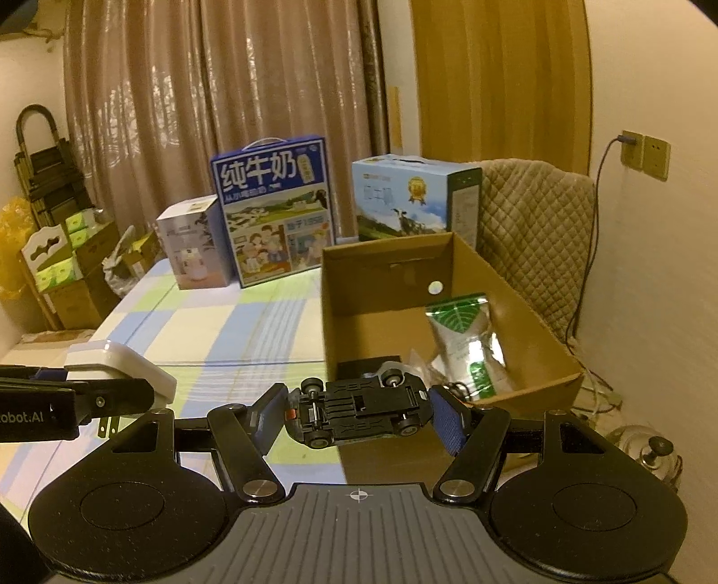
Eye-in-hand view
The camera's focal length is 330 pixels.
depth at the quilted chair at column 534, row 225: 760 mm
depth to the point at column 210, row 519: 46 mm
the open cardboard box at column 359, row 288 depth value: 535 mm
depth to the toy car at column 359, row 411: 124 mm
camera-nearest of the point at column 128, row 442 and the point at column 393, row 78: The point at column 128, row 442
